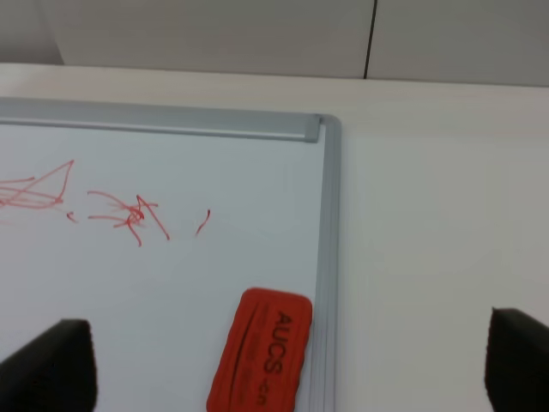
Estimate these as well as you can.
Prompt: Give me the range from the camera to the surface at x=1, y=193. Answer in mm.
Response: 518 mm

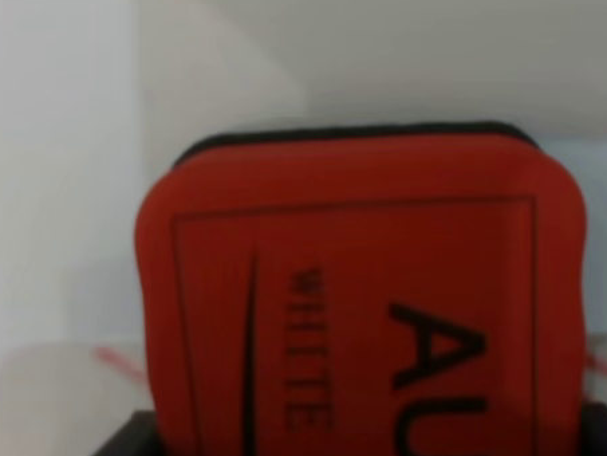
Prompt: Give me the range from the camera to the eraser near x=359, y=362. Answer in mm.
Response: 92 mm

